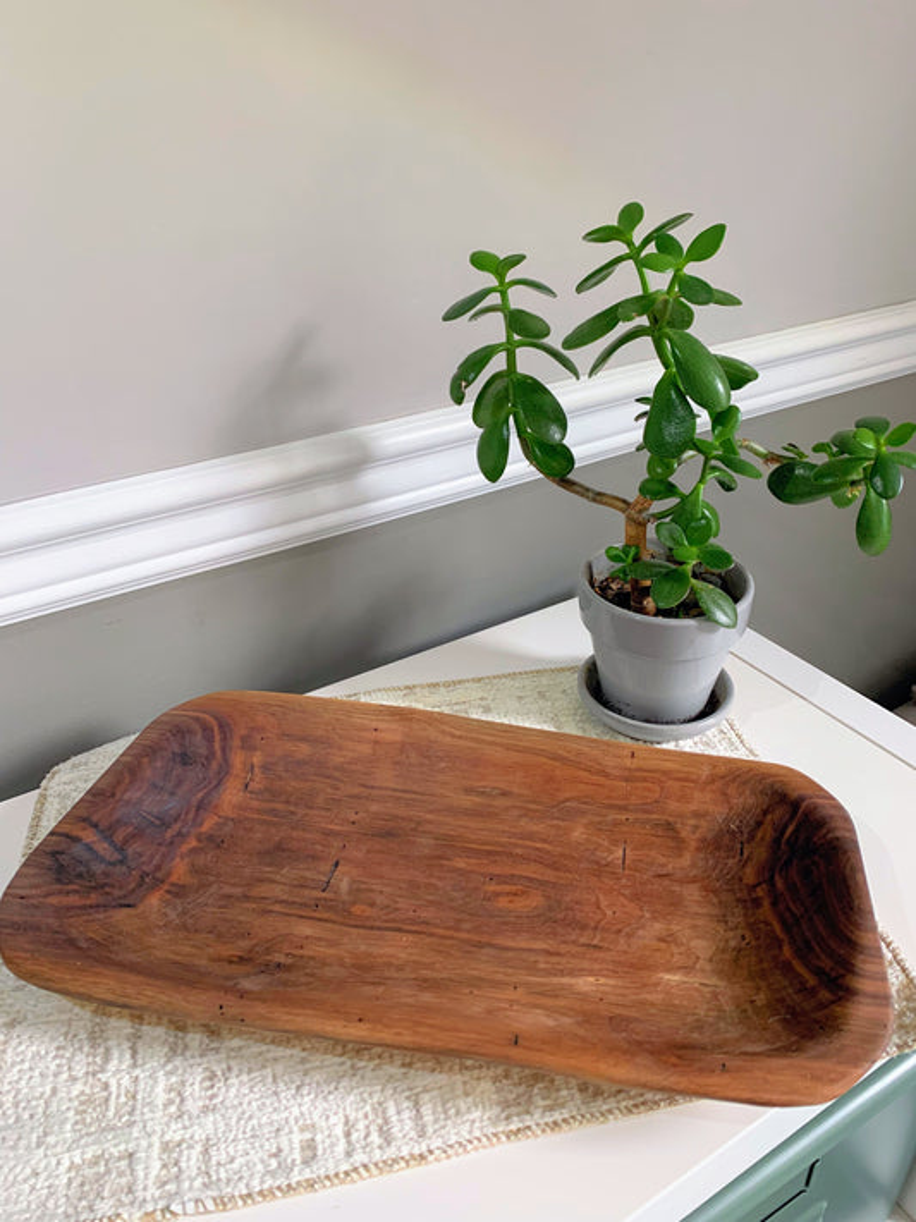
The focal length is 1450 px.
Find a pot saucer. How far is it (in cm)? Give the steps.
Position in the image: (653, 727)
Edges: (583, 703), (726, 715)
Size in the image = √((726 - 583)² + (715 - 703)²) = 144 px
Physical size ≈ 10.4 cm
Depth = focal length · physical size / size in the image = 1450 · 10.4 / 144 = 104.7 cm
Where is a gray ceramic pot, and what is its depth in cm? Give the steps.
Position in the image: (659, 652)
Edges: (595, 648), (727, 653)
Size in the image = √((727 - 595)² + (653 - 648)²) = 132 px
Physical size ≈ 9.3 cm
Depth = focal length · physical size / size in the image = 1450 · 9.3 / 132 = 102.2 cm
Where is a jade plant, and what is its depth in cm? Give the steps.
Position in the image: (667, 416)
Edges: (471, 265), (877, 554)
Size in the image = √((877 - 471)² + (554 - 265)²) = 498 px
Physical size ≈ 32.7 cm
Depth = focal length · physical size / size in the image = 1450 · 32.7 / 498 = 95.2 cm
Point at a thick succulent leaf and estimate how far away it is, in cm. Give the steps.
Position in the image: (669, 420)
Edges: (667, 458), (669, 370)
Size in the image = √((669 - 667)² + (458 - 370)²) = 88 px
Physical size ≈ 5.5 cm
Depth = focal length · physical size / size in the image = 1450 · 5.5 / 88 = 90.6 cm
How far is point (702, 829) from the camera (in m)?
0.913
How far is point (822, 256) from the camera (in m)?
1.255
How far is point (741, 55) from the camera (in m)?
1.100
